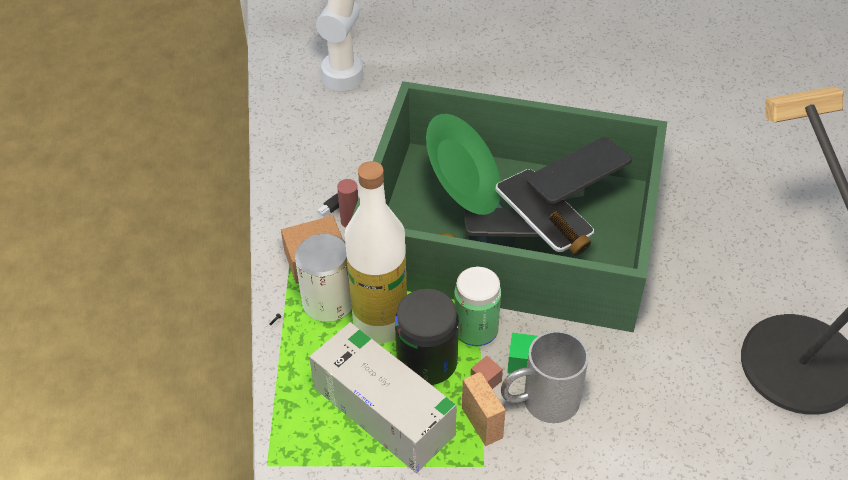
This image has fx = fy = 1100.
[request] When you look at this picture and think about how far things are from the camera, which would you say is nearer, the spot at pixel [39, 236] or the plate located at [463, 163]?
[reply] The plate located at [463, 163]
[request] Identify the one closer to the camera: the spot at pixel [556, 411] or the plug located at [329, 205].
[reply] The spot at pixel [556, 411]
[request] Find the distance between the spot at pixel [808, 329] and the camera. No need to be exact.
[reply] 1.5 m
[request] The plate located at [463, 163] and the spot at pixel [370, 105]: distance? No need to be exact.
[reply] 0.3 m
